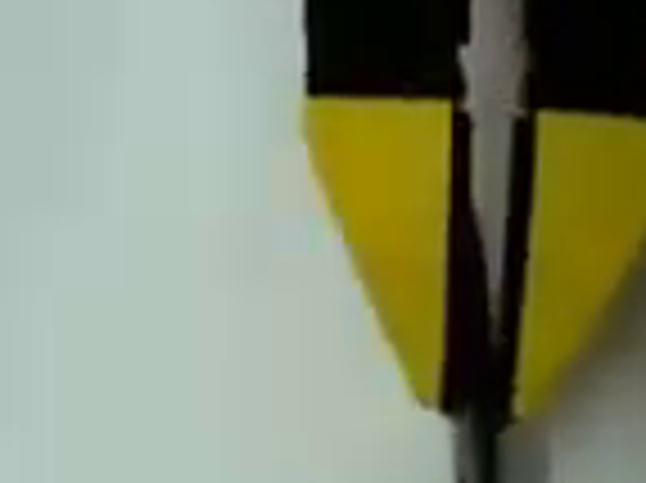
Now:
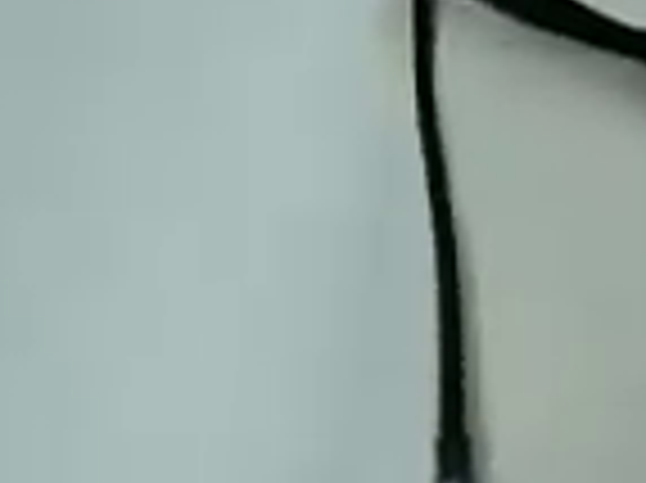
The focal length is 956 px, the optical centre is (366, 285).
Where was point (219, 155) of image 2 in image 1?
out of view
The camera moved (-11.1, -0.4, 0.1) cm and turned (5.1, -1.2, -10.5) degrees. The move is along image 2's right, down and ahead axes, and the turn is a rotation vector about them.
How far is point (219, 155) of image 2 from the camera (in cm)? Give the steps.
In image 1: out of view, so can't triangulate
Estimated depth: about 21.4 cm
